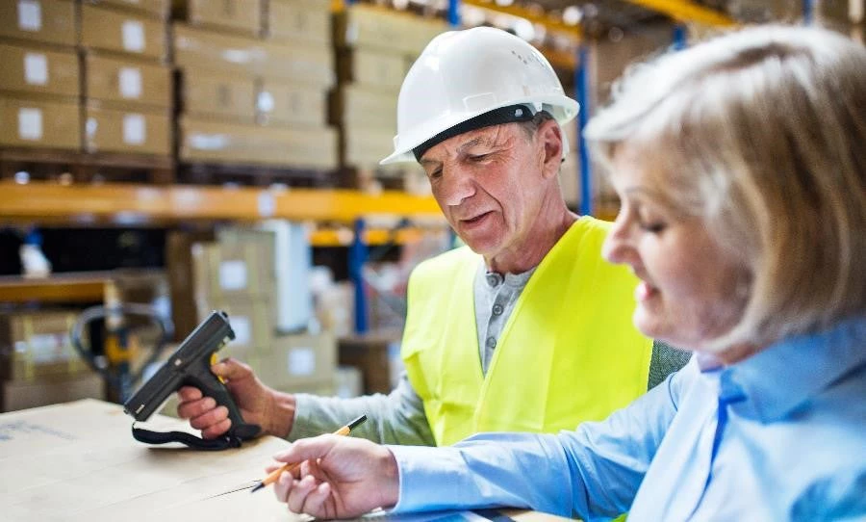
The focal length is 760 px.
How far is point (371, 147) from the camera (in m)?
5.145
